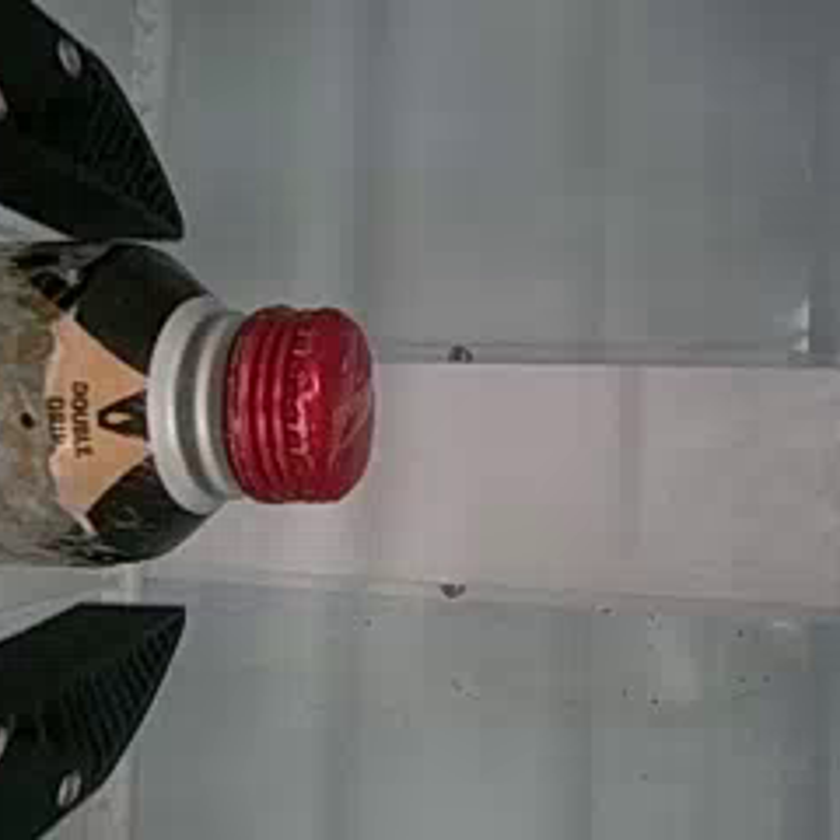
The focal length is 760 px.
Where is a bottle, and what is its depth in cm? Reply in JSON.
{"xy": [57, 407], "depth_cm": 13.0}
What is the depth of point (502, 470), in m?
0.286
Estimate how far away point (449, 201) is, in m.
0.297
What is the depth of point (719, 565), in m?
0.272
